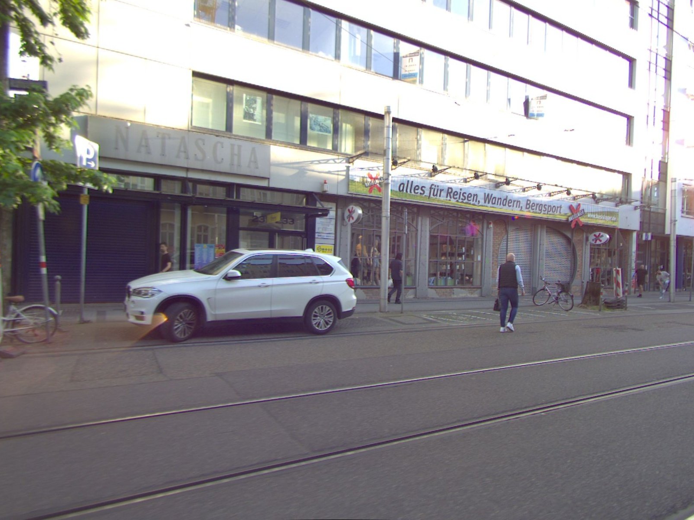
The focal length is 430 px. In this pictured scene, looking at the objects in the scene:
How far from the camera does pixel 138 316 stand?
24.8ft

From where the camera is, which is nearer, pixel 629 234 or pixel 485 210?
pixel 485 210

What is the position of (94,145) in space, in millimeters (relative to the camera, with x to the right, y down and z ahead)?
(-6633, -2890, 11156)

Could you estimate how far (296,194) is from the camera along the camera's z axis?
50.9 ft

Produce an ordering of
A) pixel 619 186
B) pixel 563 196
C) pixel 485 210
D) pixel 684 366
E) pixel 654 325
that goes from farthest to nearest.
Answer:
pixel 619 186 > pixel 563 196 > pixel 485 210 > pixel 654 325 > pixel 684 366

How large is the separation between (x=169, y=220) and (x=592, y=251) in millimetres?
21642

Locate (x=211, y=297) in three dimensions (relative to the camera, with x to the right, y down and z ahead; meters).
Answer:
(-2.57, 0.67, 8.04)

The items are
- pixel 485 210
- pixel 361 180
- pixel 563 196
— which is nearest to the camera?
pixel 361 180

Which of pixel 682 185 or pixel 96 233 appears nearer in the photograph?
pixel 96 233

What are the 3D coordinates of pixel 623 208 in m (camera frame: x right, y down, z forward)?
(15.41, -2.77, 24.06)

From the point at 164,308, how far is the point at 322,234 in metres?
8.28

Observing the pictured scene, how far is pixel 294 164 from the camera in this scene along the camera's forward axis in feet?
46.5

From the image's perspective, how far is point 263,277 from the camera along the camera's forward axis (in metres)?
8.58

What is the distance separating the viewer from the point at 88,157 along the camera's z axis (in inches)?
355

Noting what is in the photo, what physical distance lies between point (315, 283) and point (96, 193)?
7.15 meters

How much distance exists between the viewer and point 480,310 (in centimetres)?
1321

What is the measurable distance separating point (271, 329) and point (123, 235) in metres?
6.11

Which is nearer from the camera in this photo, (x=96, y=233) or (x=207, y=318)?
(x=207, y=318)

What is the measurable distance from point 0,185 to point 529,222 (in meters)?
20.8

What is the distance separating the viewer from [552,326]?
10509 mm

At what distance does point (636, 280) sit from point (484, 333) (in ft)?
64.2

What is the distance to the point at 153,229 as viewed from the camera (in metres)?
12.4

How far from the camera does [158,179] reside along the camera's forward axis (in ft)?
45.0
